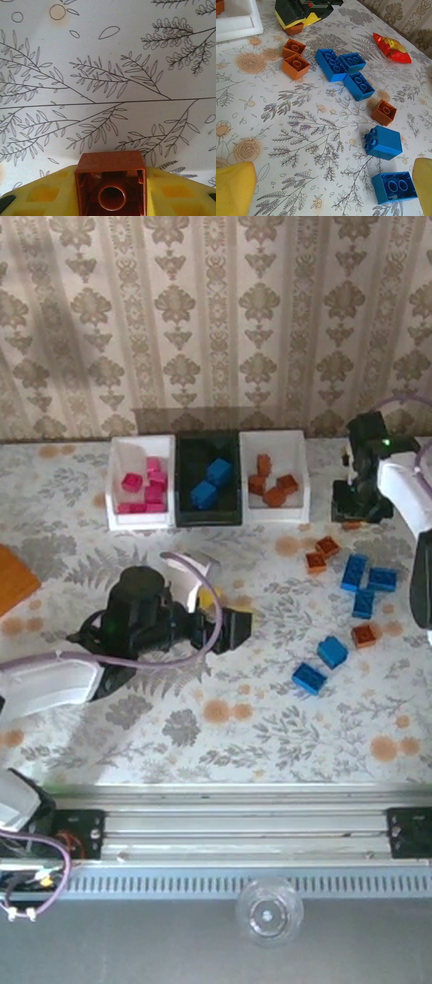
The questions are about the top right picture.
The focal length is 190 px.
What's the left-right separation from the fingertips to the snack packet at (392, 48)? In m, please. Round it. Approximately 0.15 metres right.
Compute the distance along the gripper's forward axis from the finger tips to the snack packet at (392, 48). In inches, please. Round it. Still 16 inches.
